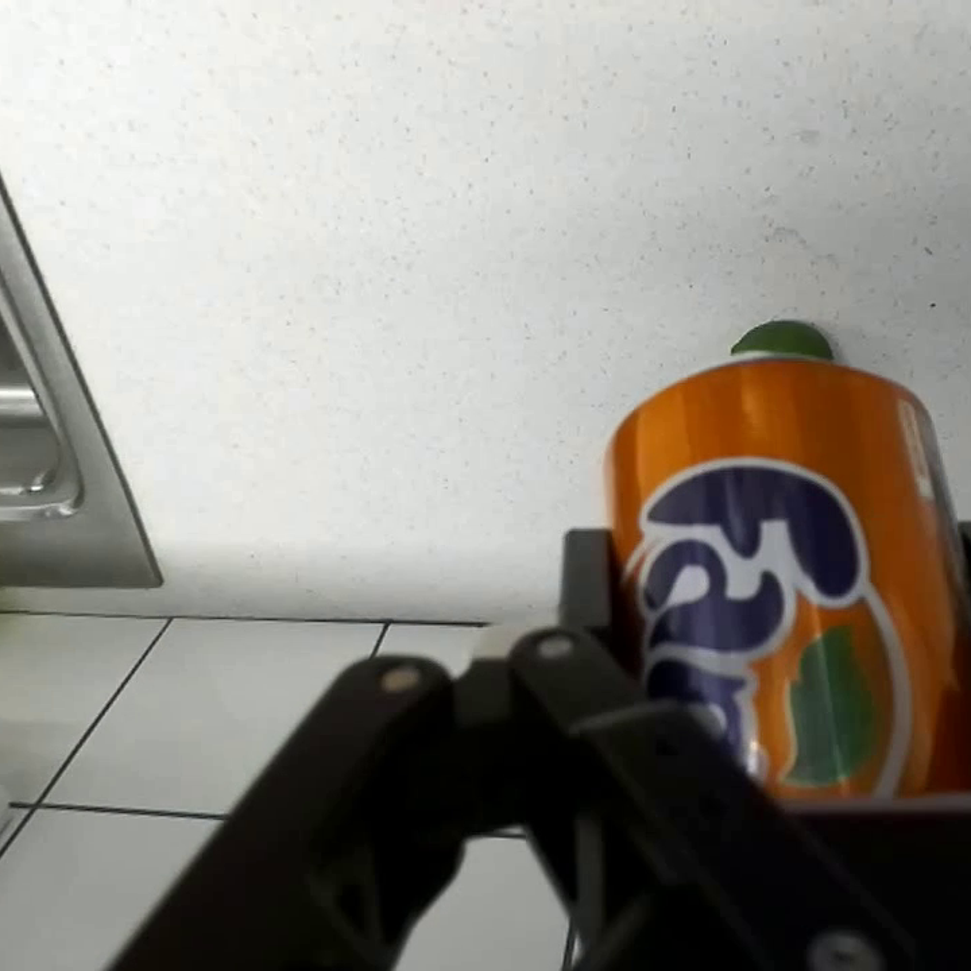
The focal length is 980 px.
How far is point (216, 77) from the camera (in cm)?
60.8
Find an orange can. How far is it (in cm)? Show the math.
Pixel: (797, 622)
Endpoints: (628, 632), (959, 552)
Size in pixels = √((959 - 628)² + (632 - 552)²) = 341 px
Actual size ≈ 5.0 cm
Distance = focal length × actual size / size in pixels = 980 × 5.0 / 341 = 14.4 cm
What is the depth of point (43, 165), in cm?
65.6
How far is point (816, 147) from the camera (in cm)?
58.4
